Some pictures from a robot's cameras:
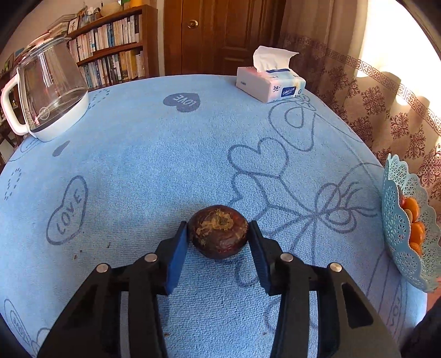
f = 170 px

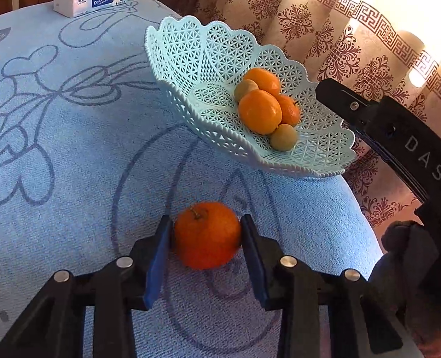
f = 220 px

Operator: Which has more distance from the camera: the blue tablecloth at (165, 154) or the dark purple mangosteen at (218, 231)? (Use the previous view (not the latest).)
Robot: The blue tablecloth
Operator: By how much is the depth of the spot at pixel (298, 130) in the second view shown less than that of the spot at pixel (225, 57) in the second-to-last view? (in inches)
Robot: 29.7 inches
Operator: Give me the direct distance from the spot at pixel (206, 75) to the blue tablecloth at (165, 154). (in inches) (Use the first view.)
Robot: Around 10.8 inches
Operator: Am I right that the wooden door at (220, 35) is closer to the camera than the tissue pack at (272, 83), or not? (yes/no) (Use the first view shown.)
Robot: No
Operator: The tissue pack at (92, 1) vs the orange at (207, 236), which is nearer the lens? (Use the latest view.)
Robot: The orange
